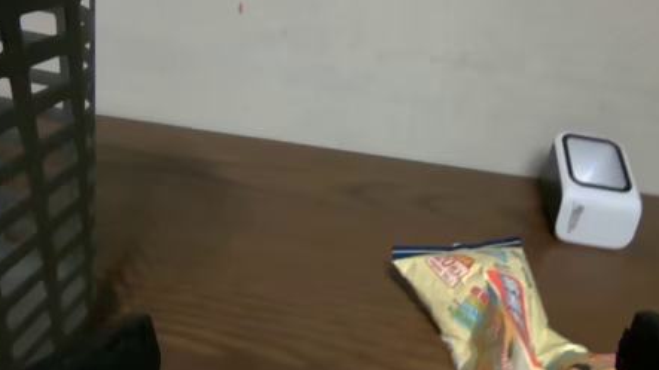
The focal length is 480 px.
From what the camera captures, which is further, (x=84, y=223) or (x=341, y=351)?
(x=341, y=351)

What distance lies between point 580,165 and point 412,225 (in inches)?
7.82

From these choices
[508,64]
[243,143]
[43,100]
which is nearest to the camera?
[43,100]

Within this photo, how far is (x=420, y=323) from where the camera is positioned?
0.40 m

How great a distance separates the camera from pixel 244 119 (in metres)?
0.66

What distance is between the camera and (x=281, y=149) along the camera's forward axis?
64.2cm

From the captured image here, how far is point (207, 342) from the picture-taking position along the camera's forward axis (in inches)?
14.58

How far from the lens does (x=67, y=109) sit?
0.830 ft

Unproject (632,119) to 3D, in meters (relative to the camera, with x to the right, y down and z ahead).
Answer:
(0.386, -0.083, 0.570)

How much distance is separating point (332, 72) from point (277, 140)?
12.3 centimetres

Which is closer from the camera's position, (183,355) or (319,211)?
(183,355)

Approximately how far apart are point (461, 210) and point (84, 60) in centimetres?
41.5

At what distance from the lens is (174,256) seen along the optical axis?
1.478 feet

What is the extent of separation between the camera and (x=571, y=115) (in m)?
0.58

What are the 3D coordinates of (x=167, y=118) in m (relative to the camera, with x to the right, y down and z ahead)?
(-0.216, -0.091, 0.678)

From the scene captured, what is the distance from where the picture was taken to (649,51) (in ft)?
1.73

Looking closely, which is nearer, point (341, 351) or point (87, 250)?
point (87, 250)

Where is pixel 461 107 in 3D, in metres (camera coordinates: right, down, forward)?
(0.170, -0.099, 0.601)

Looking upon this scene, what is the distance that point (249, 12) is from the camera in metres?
0.59

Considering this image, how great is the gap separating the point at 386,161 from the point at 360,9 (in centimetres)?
19.4

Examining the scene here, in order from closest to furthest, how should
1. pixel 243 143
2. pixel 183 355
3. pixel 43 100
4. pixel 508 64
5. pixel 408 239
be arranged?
1. pixel 43 100
2. pixel 183 355
3. pixel 408 239
4. pixel 508 64
5. pixel 243 143

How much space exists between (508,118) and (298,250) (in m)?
0.32
